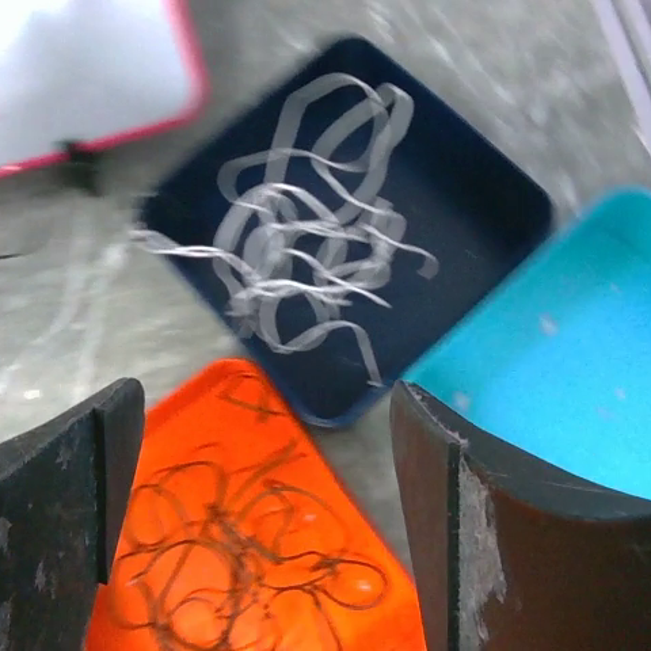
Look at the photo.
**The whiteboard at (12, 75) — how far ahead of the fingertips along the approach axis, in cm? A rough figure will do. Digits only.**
28

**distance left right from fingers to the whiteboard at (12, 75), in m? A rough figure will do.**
left by 0.17

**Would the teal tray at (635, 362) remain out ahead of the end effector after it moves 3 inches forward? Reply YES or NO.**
YES

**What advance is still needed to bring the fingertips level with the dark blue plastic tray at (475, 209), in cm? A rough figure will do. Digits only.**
22

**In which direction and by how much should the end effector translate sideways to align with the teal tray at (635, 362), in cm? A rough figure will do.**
right by 21

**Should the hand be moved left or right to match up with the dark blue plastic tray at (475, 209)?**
right

